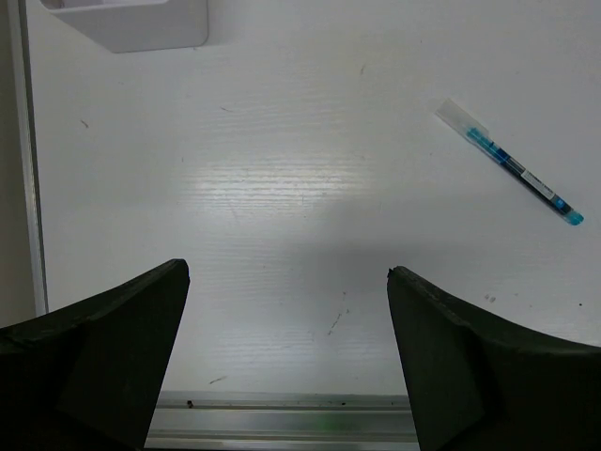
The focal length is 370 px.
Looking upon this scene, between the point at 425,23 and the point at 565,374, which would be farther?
the point at 425,23

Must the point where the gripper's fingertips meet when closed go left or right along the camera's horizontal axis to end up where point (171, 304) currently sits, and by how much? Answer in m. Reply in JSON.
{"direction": "left", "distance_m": 0.040}

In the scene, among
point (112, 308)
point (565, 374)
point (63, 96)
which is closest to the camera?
point (565, 374)

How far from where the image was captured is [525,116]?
0.938ft

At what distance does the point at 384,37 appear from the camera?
29.2cm

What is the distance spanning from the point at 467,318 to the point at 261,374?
0.879 ft

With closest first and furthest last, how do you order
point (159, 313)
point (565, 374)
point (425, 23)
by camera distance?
point (565, 374), point (159, 313), point (425, 23)

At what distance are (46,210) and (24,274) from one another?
2.53 inches

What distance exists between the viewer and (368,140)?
299mm

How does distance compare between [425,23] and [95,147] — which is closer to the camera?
[425,23]

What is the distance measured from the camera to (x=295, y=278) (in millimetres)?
312

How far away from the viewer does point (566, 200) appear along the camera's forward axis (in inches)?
11.31

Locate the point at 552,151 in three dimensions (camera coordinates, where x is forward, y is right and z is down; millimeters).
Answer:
(286, 197, -60)

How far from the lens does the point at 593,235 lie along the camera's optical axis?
0.942 feet

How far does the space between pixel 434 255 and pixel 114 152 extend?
286mm

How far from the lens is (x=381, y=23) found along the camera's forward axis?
0.956 ft

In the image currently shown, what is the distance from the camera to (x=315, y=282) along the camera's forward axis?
311mm

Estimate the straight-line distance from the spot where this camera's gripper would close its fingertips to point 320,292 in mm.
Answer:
167

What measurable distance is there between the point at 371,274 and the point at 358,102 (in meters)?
0.140

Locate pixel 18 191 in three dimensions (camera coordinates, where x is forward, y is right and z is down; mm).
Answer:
(331, -256, -34)

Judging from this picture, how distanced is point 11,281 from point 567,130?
49.5 cm

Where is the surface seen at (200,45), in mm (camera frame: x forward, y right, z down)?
(305, -83, -153)

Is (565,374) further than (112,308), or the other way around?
(112,308)

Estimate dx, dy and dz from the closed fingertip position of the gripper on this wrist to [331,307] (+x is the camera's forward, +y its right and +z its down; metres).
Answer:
(0.162, 0.032, 0.050)

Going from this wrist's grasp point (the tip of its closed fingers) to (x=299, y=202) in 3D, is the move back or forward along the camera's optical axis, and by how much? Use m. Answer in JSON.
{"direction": "forward", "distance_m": 0.158}

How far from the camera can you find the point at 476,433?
0.075 m

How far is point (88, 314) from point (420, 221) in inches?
10.19
